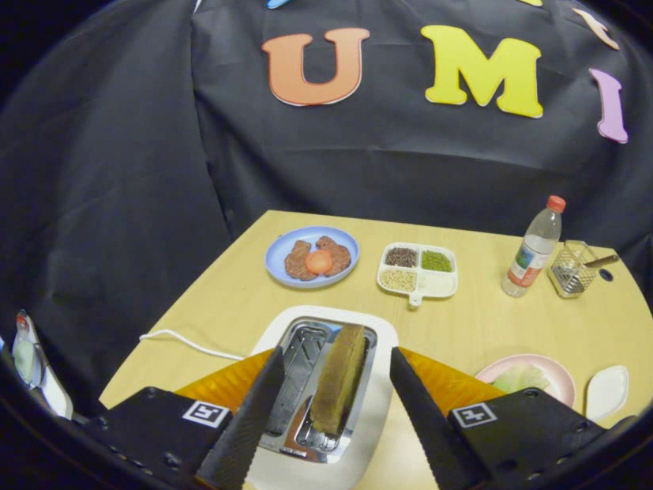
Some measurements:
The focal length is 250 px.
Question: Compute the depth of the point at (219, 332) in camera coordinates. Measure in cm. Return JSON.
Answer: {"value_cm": 38.3}

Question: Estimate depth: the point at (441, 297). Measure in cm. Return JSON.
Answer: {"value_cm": 43.0}

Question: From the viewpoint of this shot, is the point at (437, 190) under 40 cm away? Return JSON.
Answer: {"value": false}

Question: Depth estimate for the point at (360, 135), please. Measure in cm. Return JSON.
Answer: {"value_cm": 65.9}

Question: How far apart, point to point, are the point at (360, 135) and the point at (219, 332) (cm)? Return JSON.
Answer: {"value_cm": 65.6}

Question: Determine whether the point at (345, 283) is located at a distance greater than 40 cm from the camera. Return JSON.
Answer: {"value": true}

